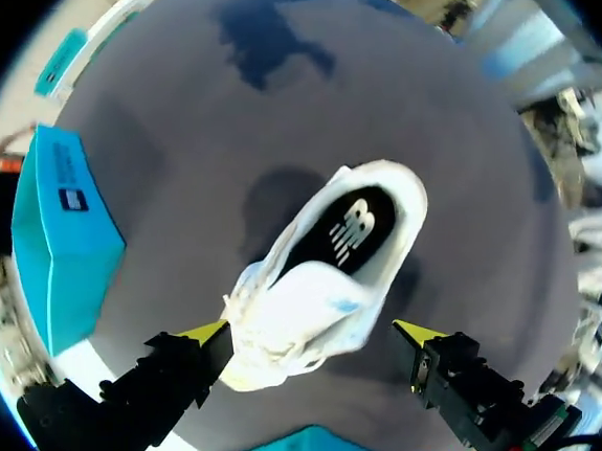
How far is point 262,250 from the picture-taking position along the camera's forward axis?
9.80 inches

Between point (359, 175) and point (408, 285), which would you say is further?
point (408, 285)

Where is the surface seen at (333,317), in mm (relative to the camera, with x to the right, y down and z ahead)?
(22, 63, 142)

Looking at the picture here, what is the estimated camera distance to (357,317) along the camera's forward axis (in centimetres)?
14.2

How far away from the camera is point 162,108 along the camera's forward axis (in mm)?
259

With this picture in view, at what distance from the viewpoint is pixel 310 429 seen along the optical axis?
0.777 ft

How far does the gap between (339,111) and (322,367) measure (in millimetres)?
325

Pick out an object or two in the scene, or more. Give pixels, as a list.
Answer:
- black insole [386,206]

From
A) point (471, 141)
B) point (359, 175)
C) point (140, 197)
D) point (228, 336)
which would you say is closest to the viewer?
point (228, 336)

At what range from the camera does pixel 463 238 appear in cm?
23.2

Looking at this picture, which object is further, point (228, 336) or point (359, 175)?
point (359, 175)

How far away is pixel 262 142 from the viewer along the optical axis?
0.248m

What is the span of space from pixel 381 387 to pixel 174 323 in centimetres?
31.4

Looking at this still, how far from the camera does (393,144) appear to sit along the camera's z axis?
0.780ft

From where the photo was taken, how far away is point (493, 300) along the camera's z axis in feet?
0.744

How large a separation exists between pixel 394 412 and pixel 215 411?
0.302 m

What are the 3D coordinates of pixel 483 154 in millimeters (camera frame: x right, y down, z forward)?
(260, -110, 227)

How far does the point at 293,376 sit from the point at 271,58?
441 mm
